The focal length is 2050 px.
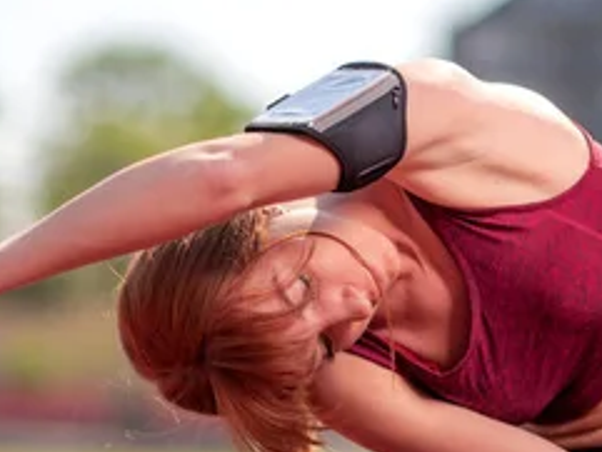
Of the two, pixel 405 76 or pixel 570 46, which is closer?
pixel 405 76

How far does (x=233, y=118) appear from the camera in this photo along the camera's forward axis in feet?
251

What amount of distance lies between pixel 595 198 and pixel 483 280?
282 millimetres

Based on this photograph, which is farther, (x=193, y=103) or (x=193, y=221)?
(x=193, y=103)

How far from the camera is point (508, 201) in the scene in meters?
3.65

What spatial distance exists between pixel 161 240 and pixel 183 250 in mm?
285

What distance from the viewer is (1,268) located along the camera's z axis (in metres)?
3.26

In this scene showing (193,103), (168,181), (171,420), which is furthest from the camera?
(193,103)

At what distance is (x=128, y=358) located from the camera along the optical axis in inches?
141

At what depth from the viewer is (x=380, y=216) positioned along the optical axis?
144 inches

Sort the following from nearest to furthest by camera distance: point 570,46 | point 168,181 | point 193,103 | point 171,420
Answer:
point 168,181 → point 171,420 → point 570,46 → point 193,103

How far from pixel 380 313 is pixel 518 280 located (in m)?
0.25

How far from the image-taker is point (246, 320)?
3385 mm

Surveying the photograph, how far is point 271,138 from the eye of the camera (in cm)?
333

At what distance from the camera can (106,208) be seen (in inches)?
125

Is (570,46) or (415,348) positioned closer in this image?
(415,348)

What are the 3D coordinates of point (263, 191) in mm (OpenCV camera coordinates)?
(-59, -56, 3272)

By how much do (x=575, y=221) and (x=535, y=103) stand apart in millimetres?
260

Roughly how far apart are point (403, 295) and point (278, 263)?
0.35 meters

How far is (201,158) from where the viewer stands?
322 centimetres

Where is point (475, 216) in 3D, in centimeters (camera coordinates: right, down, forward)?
(31, -2, 363)

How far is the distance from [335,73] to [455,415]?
63 cm

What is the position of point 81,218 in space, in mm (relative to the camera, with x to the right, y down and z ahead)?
(-338, -11, 3182)
